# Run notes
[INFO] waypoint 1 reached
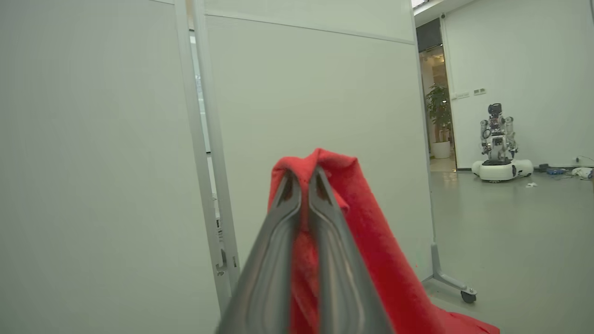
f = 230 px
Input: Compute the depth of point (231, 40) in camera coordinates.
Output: 25.3 in.
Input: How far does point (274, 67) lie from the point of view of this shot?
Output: 27.7 in.
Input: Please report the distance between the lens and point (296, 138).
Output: 29.8 in.
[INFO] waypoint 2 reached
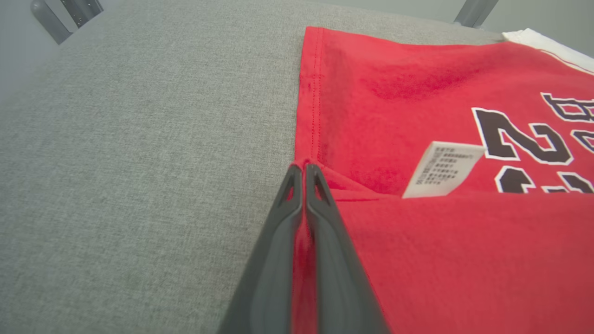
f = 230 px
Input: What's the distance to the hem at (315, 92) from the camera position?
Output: 7.2 in.
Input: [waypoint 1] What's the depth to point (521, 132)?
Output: 120.6 in.
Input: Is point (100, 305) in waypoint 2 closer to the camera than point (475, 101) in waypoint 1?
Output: Yep.
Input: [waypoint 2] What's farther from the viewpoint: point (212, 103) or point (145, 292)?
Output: Point (212, 103).
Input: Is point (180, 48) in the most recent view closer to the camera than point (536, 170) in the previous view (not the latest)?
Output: Yep.
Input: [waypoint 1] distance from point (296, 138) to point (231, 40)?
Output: 13.6 in.
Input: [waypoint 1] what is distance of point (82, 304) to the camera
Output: 18.9 in.
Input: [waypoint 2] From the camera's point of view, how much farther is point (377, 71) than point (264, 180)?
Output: 1.5 in.
